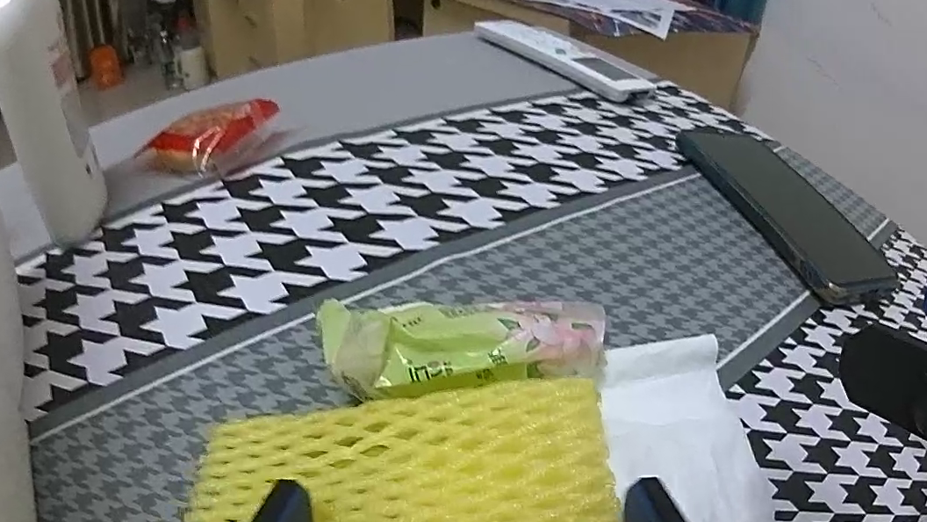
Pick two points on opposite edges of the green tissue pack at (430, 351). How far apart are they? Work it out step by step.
Actual size ≈ 8.3 cm
Edge pixels: (321, 350), (604, 353)
Apparent size = √((604 − 321)² + (353 − 350)²) = 283 px
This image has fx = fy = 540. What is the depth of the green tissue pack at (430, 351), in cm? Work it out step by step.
Distance from the camera = focal length × actual size ÷ apparent size = 540 × 8.3 ÷ 283 = 15.8 cm
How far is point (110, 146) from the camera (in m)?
0.298
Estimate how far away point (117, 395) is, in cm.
16.8
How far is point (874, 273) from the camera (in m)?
0.234
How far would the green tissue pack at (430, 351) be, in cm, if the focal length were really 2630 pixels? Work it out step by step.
Distance from the camera = focal length × actual size ÷ apparent size = 2630 × 8.3 ÷ 283 = 77.1 cm
